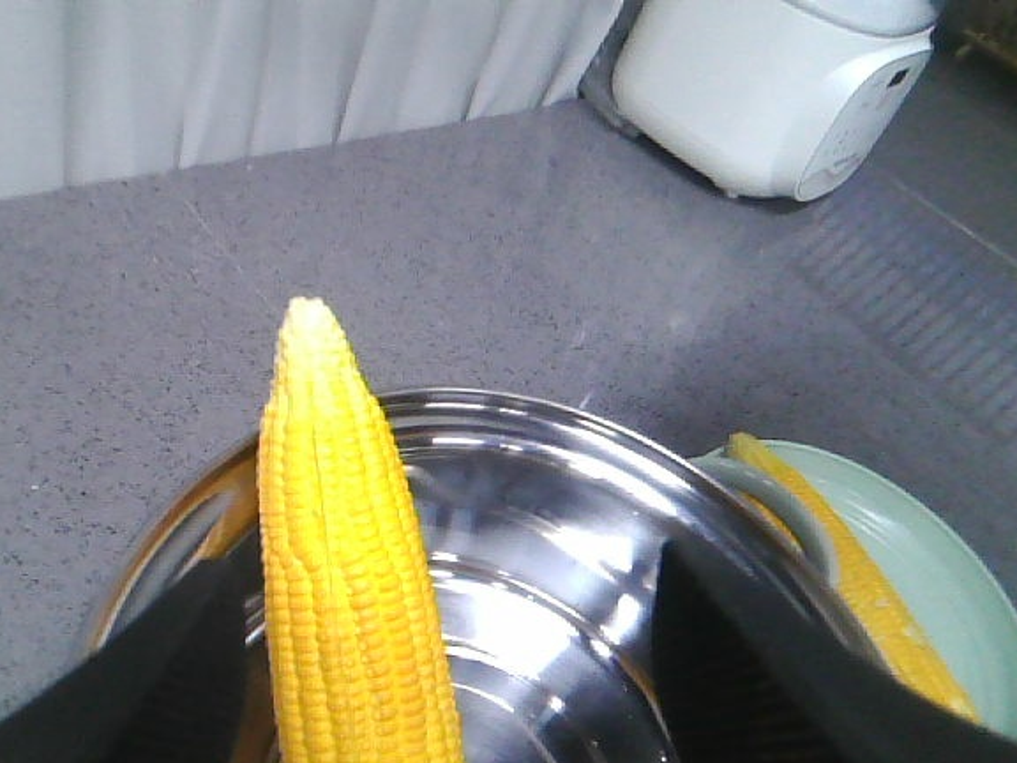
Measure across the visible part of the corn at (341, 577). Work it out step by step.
Physical size ~ 4.5 cm
Endpoints: (265, 588), (426, 566)
Size in pixels = sqrt((426 - 265)**2 + (588 - 566)**2) = 162 px
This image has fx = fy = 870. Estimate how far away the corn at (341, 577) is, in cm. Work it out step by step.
Distance from the camera = focal length * physical size / size in pixels = 870 * 4.5 / 162 = 24.2 cm
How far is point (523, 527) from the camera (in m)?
0.326
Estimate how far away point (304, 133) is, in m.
0.642
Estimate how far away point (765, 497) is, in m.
0.333
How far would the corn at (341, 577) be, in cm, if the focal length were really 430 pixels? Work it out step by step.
Distance from the camera = focal length * physical size / size in pixels = 430 * 4.5 / 162 = 11.9 cm
